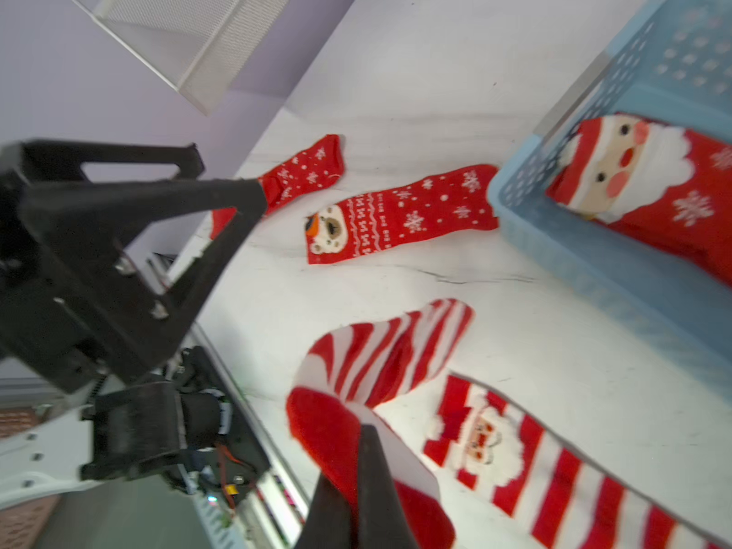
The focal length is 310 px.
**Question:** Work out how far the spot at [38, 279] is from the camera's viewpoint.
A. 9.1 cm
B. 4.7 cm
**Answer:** A

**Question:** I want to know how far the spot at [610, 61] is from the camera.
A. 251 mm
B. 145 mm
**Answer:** A

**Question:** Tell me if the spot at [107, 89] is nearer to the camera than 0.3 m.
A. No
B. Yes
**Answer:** A

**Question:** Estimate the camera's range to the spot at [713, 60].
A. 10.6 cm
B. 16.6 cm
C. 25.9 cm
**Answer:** C

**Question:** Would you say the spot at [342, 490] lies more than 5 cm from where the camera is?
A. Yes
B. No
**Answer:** A

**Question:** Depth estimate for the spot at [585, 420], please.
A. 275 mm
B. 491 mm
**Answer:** A

